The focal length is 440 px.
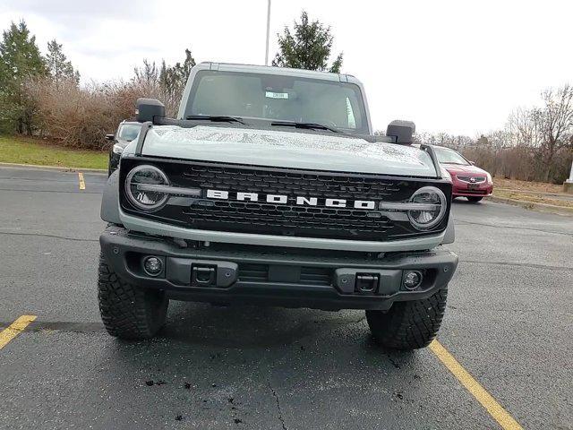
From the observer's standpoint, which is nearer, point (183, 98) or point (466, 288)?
point (183, 98)

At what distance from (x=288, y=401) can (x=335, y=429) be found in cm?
33

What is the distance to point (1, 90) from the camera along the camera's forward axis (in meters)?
28.2

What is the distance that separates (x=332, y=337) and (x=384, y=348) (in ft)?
1.29

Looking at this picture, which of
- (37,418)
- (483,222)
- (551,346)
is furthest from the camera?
(483,222)

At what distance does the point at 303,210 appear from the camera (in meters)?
2.38

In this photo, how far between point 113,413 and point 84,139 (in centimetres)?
2294

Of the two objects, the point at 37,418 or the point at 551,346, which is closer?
the point at 37,418

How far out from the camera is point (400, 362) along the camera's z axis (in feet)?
9.97

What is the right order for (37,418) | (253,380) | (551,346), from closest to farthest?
(37,418)
(253,380)
(551,346)

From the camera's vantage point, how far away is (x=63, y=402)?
2352mm

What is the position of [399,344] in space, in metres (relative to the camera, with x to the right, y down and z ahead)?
(0.77, 0.88, 3.03)

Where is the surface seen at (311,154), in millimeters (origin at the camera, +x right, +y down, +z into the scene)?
(136, -335, 2459)

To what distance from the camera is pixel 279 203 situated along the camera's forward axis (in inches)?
92.4

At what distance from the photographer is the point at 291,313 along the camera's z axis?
3.76 m

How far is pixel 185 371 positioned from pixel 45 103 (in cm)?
2558

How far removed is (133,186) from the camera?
237cm

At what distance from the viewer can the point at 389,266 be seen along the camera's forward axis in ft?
7.77

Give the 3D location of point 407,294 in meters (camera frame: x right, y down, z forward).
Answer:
(0.66, 0.43, 2.43)

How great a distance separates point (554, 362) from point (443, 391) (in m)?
1.09

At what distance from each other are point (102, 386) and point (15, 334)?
39.8 inches

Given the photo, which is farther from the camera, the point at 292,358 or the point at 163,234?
the point at 292,358

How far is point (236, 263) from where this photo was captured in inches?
90.3
